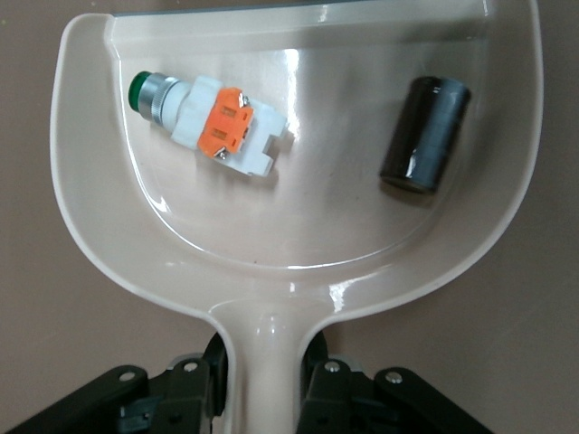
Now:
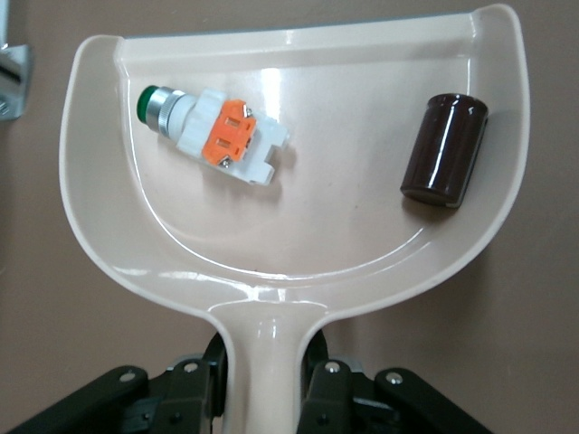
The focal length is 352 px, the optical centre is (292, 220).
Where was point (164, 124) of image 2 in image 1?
moved
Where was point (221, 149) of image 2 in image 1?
moved
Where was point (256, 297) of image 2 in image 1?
moved
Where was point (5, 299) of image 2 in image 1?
out of view
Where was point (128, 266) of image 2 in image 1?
moved
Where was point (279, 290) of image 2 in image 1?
moved
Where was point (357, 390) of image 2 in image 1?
on the gripper
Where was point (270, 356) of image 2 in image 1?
moved
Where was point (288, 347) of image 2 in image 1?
moved
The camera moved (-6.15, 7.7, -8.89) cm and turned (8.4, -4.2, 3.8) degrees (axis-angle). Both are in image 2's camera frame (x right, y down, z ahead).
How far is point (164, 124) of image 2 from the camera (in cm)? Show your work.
In image 1: it moved, so can't triangulate
Depth by eye ≈ 20.8 cm
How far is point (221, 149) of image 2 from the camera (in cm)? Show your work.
In image 1: it moved, so can't triangulate
Depth by eye ≈ 20.1 cm
